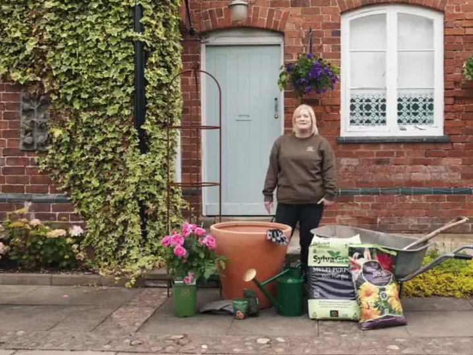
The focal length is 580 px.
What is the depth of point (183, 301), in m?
4.977
